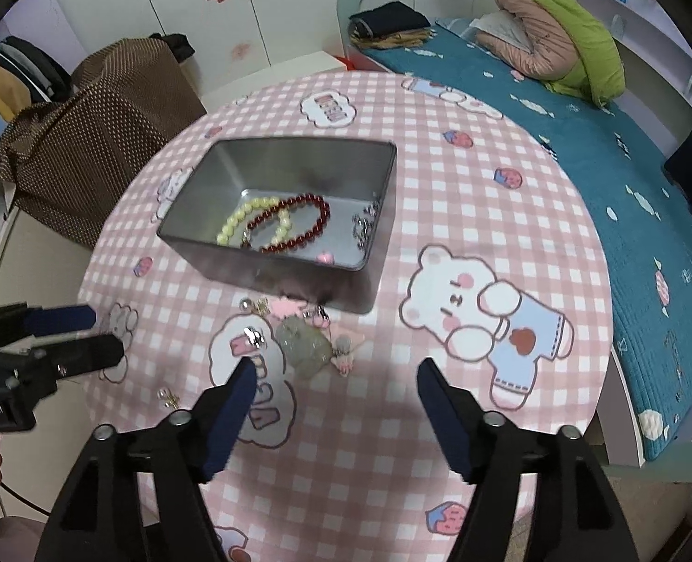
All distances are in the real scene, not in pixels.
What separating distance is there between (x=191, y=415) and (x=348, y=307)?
0.402ft

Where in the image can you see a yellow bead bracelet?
(239,218)

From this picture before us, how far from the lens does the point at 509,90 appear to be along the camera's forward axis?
0.744 meters

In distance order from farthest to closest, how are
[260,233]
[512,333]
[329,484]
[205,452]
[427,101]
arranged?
[427,101]
[260,233]
[512,333]
[329,484]
[205,452]

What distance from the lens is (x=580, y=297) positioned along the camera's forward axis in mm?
171

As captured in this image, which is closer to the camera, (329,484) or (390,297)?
(329,484)

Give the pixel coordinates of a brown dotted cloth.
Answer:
(94, 140)

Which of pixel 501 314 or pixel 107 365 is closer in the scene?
pixel 107 365

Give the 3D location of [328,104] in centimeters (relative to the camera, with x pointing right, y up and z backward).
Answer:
(-1.9, 21.5, -30.2)

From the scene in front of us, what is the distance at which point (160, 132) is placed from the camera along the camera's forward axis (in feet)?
1.695

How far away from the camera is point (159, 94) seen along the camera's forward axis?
0.548m

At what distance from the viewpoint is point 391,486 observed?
14.2 cm

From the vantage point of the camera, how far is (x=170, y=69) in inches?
23.41

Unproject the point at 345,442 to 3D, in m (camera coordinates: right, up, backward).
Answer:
(0.000, -0.100, -0.157)

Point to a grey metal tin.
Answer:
(290, 274)

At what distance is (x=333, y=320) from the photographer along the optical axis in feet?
0.629

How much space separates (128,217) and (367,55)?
1174 millimetres

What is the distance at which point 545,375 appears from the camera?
15.4cm

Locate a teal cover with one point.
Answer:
(614, 149)

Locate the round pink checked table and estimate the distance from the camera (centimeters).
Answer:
(430, 218), 21.6 centimeters

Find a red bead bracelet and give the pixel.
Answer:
(322, 209)

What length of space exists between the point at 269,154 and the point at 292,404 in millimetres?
180

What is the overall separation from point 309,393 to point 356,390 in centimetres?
3.0
